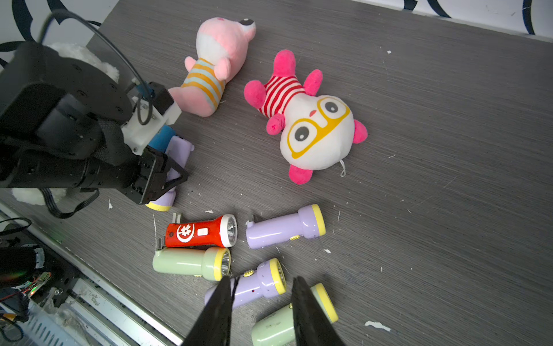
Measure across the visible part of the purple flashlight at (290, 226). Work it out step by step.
Actual span ≈ 11.8 cm
Endpoints: (246, 238), (322, 218)
Span in pixels = √((322 - 246)² + (238 - 218)²) = 79 px
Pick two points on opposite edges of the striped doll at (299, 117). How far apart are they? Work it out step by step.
Actual span ≈ 17.8 cm
Endpoints: (269, 79), (335, 163)
Span in pixels = √((335 - 269)² + (163 - 79)²) = 107 px
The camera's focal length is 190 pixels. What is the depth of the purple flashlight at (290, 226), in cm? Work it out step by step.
Depth = focal length · actual span / span in pixels = 190 · 11.8 / 79 = 28.4 cm
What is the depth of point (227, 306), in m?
0.079
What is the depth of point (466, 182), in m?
0.309
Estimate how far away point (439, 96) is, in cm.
35.1
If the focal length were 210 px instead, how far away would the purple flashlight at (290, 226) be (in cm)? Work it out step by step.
Depth = focal length · actual span / span in pixels = 210 · 11.8 / 79 = 31.4 cm
